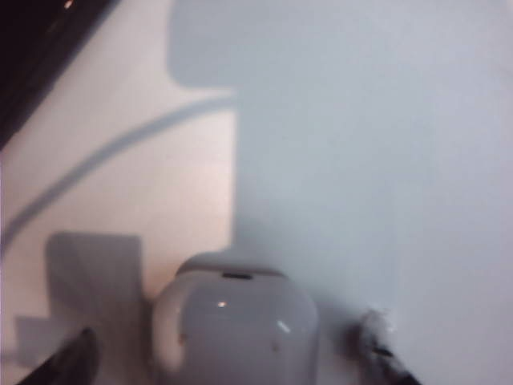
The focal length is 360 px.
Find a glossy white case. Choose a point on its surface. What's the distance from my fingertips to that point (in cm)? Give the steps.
Where the fingertips would meet: at (227, 333), depth ≈ 9.6 cm
Glossy white case: at (228, 328), depth ≈ 8.7 cm
Ahead = object depth - fingertip depth = 8.7 - 9.6 = -0.9 cm
Right of the fingertips ≈ 0.1 cm
Down from the fingertips ≈ -0.4 cm
Straight-line distance = √(ahead² + right² + down²) = √((-0.9)² + 0.1² + (-0.4)²) = 1.0 cm
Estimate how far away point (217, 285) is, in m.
0.091
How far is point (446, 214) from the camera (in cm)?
9.4
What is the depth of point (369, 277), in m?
0.100
